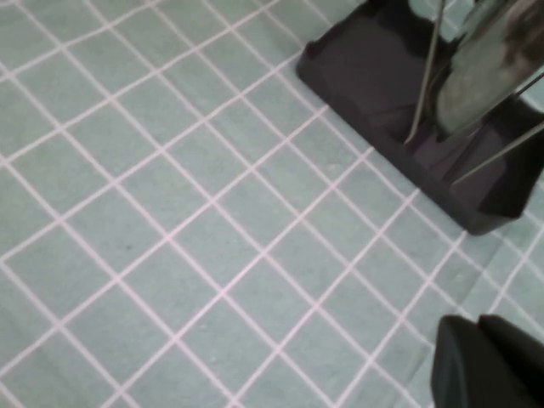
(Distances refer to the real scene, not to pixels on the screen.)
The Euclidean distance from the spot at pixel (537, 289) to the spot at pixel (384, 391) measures 159mm.
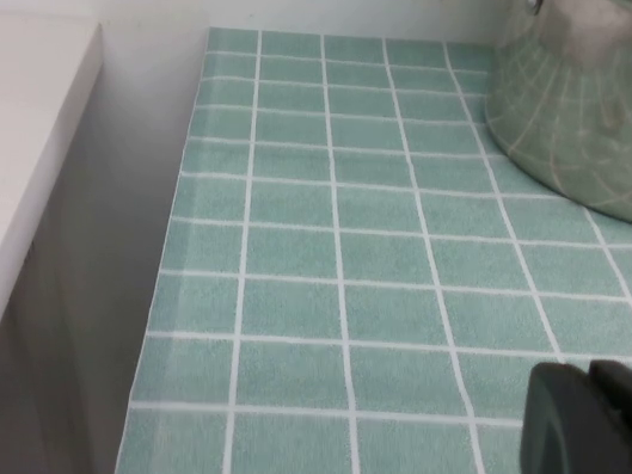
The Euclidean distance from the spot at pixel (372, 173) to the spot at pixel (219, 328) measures 148mm.
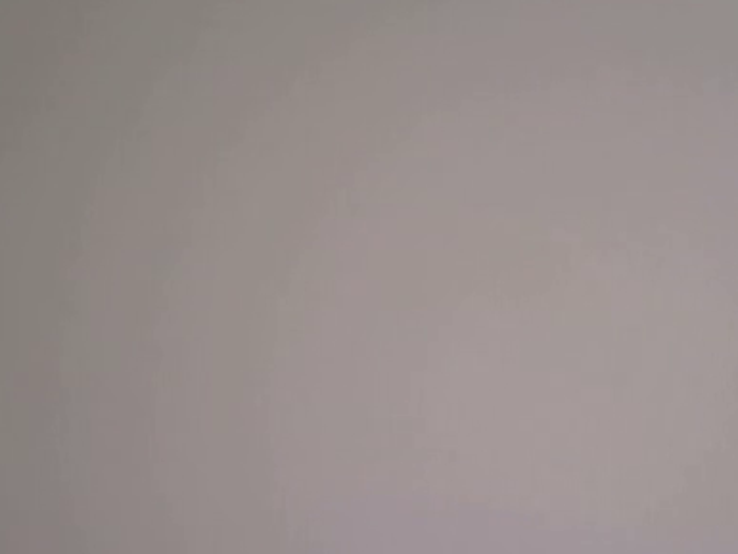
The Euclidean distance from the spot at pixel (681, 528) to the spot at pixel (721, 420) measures 56mm.
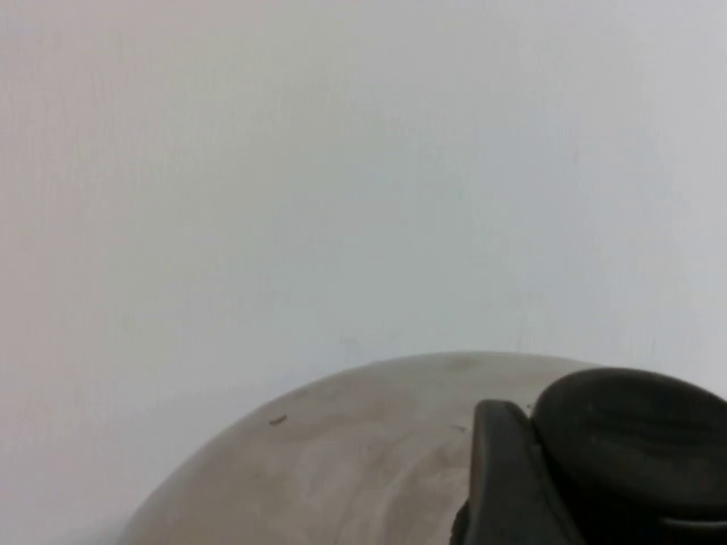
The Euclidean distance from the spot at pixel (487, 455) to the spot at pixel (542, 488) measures 10mm.
